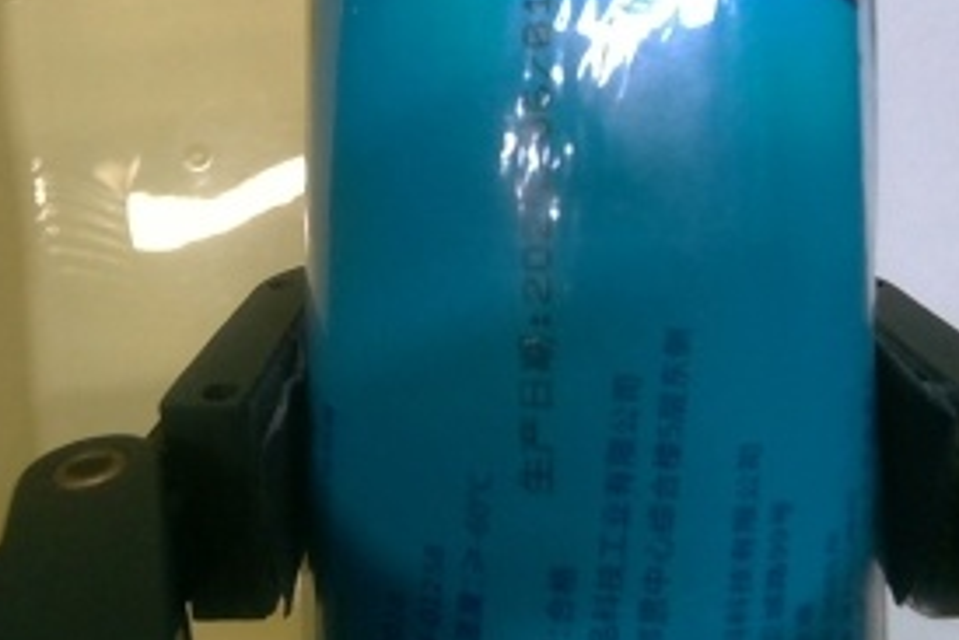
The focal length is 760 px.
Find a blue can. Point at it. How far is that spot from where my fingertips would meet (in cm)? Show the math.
Where the fingertips would meet: pixel (562, 309), depth ≈ 11.2 cm
Blue can: pixel (593, 281), depth ≈ 6.2 cm
Ahead = object depth - fingertip depth = 6.2 - 11.2 = -5.0 cm
Right of the fingertips ≈ -0.2 cm
Down from the fingertips ≈ -0.5 cm
Straight-line distance = sqrt(ahead^2 + right^2 + down^2) = sqrt((-5.0)^2 + (-0.2)^2 + (-0.5)^2) = 5.0 cm
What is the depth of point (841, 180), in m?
0.068
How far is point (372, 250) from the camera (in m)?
0.067
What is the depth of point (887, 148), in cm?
38.6
